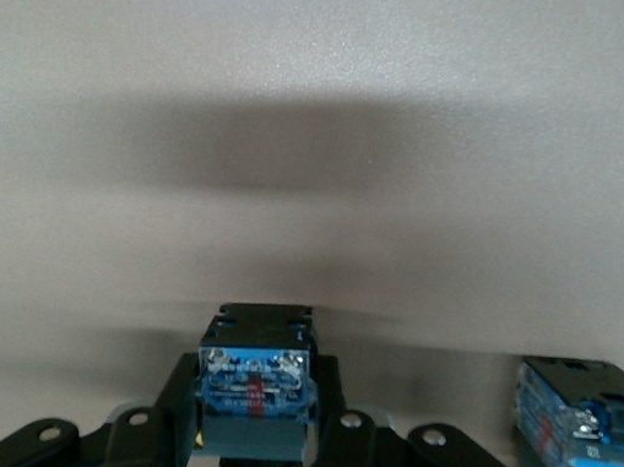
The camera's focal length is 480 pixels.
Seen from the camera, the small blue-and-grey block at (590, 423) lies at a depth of 13.4cm.
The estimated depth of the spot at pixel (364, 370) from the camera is 16.8cm.
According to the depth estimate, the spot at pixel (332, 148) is 15.0cm from the camera.
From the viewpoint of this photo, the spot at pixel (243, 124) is 14.9cm away.
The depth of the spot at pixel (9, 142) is 15.4cm.
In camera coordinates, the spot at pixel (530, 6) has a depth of 13.7cm.
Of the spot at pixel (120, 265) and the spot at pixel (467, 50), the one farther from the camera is the spot at pixel (120, 265).
